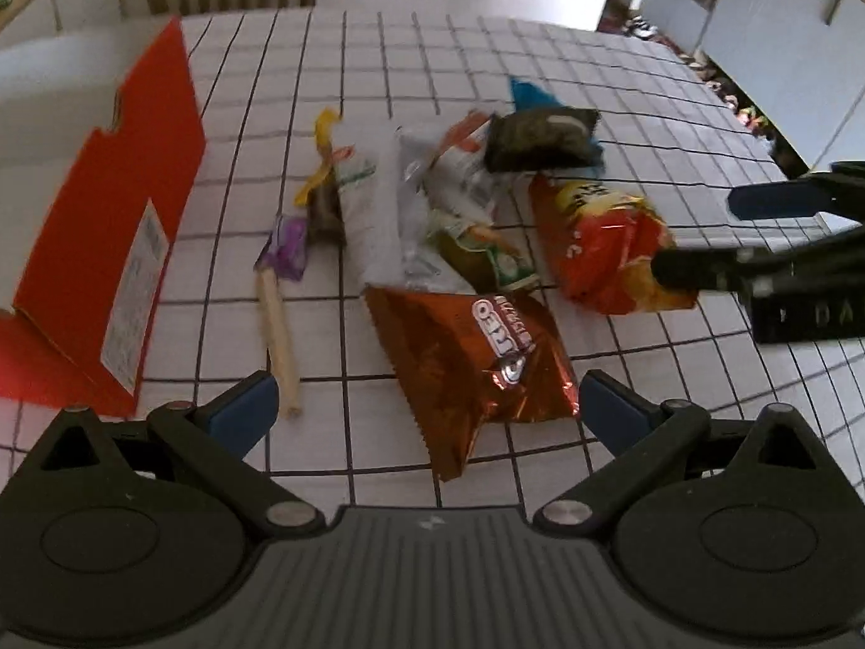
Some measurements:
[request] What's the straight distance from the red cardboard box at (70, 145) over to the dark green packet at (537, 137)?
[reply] approx. 33.1 centimetres
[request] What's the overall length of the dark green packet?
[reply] approx. 6.3 centimetres
